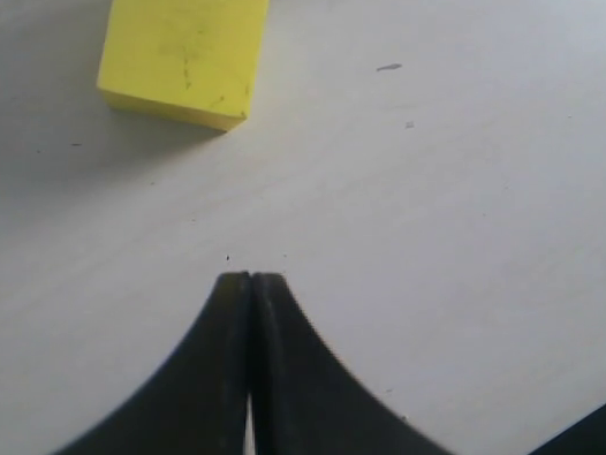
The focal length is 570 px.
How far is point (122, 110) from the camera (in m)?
0.278
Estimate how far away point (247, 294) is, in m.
0.104
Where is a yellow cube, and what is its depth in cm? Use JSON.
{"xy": [186, 35], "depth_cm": 22.7}
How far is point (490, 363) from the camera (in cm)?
30.3
